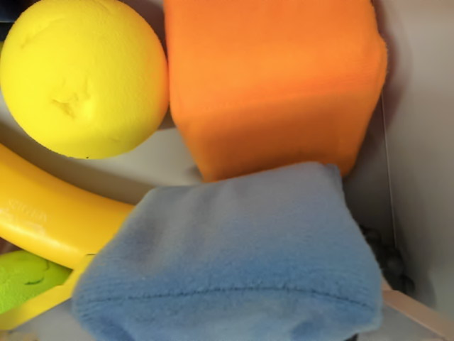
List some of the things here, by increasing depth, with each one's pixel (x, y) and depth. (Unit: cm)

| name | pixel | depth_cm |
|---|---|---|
| blue plush cube | [280, 254] | 7.7 |
| yellow foam ball | [84, 79] | 11.9 |
| orange plush cube | [256, 85] | 12.4 |
| yellow plastic banana | [47, 217] | 15.7 |
| green toy fruit | [24, 275] | 16.1 |

